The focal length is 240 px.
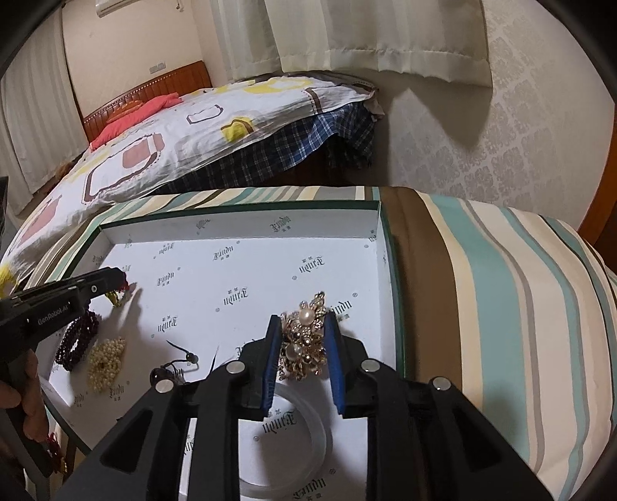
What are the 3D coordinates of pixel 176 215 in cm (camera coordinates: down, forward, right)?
(-4.5, 19.2, -11.4)

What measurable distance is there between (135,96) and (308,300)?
8.589 ft

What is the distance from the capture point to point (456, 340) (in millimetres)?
113

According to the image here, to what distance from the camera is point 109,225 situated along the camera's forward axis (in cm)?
21.5

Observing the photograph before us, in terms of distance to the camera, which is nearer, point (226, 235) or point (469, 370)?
point (469, 370)

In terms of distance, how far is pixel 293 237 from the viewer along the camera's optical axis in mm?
188

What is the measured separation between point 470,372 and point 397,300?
6.7 centimetres

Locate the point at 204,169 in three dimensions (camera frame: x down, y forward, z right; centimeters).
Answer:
(-22.9, 50.9, -23.4)

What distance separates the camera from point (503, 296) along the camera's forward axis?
0.120 metres

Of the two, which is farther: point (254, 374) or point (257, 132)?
point (257, 132)

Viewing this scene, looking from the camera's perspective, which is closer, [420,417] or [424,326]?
[420,417]

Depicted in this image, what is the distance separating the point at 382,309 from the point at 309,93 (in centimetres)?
64.2

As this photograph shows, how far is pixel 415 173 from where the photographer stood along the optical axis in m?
0.669

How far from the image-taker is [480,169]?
452 mm

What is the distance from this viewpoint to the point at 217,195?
299 millimetres

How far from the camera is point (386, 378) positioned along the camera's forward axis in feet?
0.229

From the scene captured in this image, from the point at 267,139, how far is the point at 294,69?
0.472 m

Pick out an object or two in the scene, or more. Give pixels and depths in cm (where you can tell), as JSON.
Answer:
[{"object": "translucent white bangle", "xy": [320, 435]}, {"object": "dark red bead bracelet", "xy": [75, 343]}, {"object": "small bead", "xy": [194, 358], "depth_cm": 13.2}]
